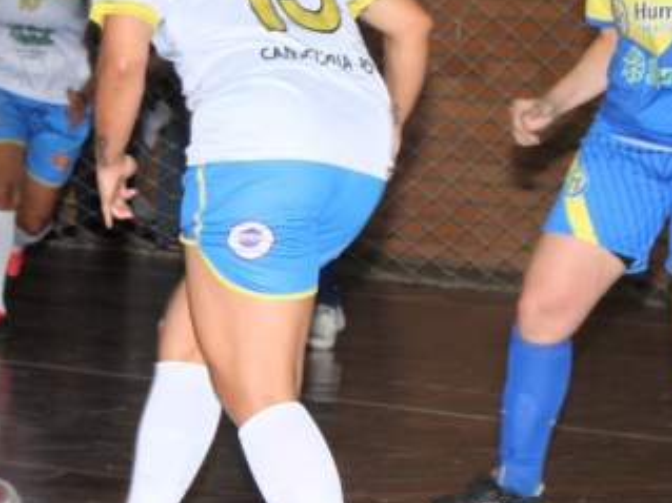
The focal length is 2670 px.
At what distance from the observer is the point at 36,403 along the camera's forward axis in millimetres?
8886

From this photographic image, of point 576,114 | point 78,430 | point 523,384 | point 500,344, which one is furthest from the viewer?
point 576,114

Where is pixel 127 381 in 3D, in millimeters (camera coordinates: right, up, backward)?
(-742, -466, -9619)

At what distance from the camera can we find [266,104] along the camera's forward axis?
16.4 ft

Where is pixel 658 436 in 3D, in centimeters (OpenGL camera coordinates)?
(108, -62, -893)

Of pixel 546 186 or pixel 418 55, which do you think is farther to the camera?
pixel 546 186

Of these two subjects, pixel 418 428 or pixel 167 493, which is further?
pixel 418 428

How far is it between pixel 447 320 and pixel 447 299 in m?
1.18

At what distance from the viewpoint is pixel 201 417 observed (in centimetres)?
547

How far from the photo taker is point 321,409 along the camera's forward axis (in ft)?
30.1

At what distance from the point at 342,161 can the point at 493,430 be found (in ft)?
12.9

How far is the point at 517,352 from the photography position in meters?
6.81

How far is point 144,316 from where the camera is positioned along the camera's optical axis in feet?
39.5

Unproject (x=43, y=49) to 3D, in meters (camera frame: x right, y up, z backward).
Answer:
(-1.21, 0.84, -11.18)

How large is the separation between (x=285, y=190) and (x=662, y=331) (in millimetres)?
7974

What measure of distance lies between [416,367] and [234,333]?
5.68 m

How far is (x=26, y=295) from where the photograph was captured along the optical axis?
12693mm

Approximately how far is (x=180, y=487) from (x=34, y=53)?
5897 millimetres

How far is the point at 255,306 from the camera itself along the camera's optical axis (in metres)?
5.02

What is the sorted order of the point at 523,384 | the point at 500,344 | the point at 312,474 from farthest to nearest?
the point at 500,344 → the point at 523,384 → the point at 312,474

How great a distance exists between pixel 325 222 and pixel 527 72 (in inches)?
426

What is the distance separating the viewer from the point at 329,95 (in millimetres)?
5069
